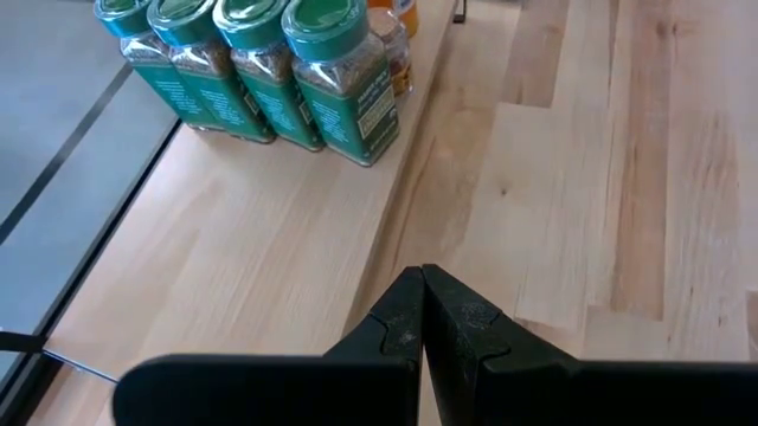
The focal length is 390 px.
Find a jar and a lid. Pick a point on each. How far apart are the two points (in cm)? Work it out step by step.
Jar: at (340, 69), depth: about 19.9 cm
Lid: at (325, 24), depth: about 18.7 cm
Difference across the image: about 1.9 cm
Depth difference = 19.9 - 18.7 = 1.2 cm
Distance = sqrt(difference across the image^2 + depth difference^2) = sqrt(1.9^2 + 1.2^2) = 2.2 cm
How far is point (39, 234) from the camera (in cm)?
142.0
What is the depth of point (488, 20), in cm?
38.2
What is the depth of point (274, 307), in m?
0.238
